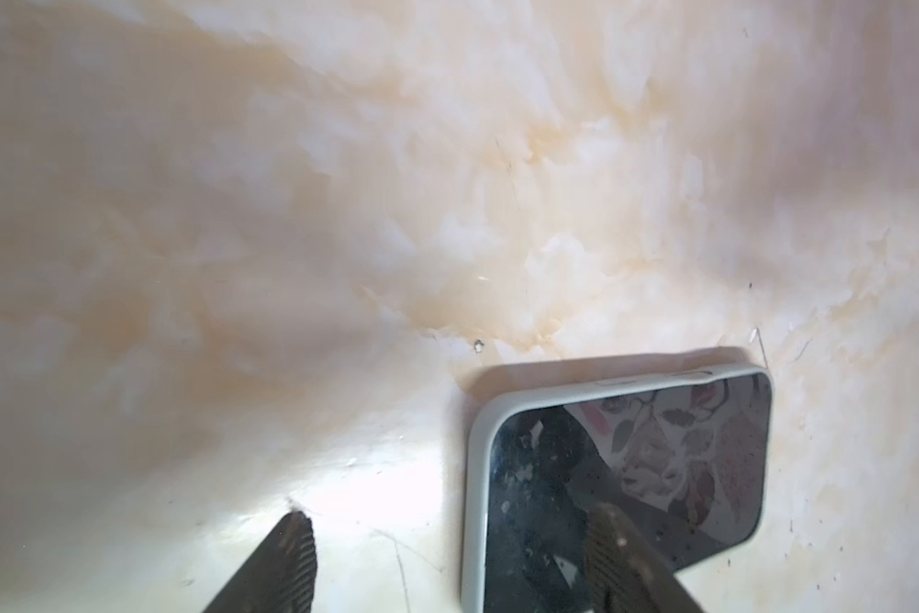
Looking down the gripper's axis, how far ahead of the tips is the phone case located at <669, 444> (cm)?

about 6.8 cm

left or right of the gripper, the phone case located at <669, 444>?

right

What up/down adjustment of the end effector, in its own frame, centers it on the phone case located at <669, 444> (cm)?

down by 4.4 cm

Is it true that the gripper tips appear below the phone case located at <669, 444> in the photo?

yes

